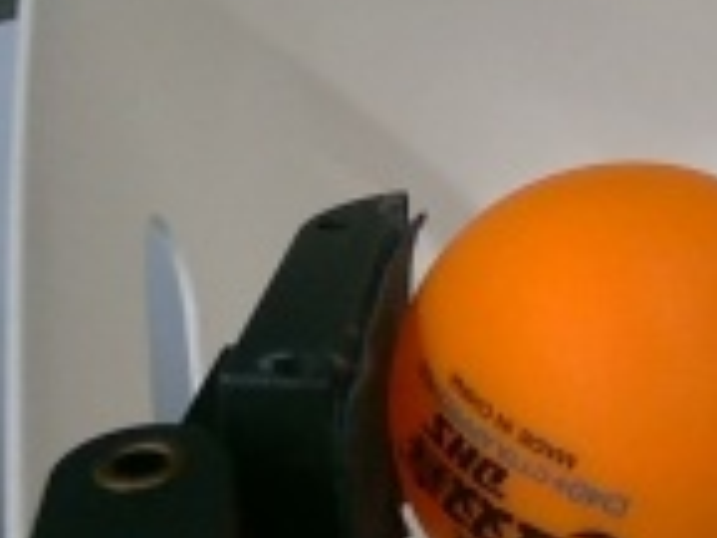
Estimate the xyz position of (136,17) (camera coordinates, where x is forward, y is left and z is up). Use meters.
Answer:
(0.187, 0.037, 0.043)

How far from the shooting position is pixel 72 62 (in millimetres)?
165

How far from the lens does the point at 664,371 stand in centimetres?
6.6

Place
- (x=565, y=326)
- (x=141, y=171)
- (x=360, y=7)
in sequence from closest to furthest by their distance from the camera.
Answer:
(x=565, y=326) < (x=141, y=171) < (x=360, y=7)

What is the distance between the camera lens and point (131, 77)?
184 mm

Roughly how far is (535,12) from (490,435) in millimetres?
175

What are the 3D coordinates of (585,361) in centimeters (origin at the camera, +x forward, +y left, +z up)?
(6.6, -1.4, -0.6)

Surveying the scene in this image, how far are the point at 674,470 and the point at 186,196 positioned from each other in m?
0.146

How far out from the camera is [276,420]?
0.210 feet

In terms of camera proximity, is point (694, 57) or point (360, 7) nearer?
point (360, 7)

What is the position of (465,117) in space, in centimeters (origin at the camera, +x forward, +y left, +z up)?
(25.3, -2.6, 3.6)

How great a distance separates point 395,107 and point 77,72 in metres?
0.093

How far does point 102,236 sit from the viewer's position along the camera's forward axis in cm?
16.1

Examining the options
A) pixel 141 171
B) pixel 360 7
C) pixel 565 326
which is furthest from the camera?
pixel 360 7

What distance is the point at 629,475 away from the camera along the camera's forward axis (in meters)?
0.065

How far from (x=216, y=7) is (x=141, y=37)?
2.0cm

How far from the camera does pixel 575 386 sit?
0.066m

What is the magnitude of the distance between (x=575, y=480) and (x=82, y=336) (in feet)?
0.307

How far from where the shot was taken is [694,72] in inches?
9.89

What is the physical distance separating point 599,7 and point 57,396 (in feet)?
0.485

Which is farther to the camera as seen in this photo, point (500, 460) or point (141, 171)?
point (141, 171)

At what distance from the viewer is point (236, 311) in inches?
8.30
